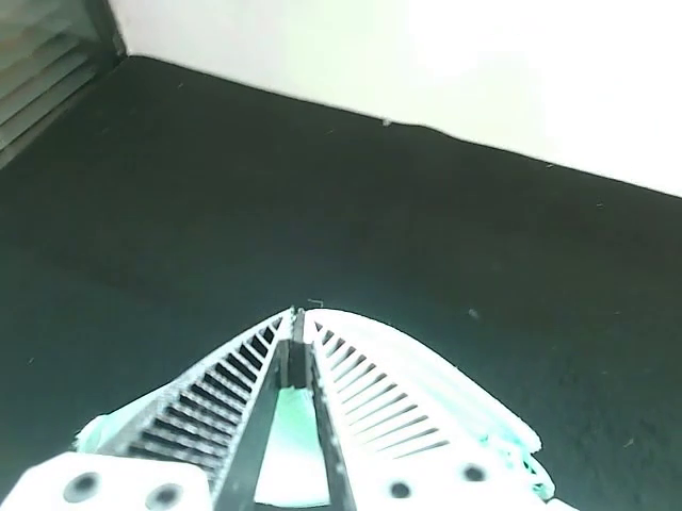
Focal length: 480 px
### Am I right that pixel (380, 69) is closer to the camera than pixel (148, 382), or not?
No

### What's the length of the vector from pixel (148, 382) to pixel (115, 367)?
About 1.1 inches apart.

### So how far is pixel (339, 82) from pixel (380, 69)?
I get 2.0 inches.

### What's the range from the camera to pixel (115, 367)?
Roughly 13.7 inches from the viewpoint.

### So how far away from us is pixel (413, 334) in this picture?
Around 14.6 inches.

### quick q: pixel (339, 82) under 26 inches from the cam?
Yes

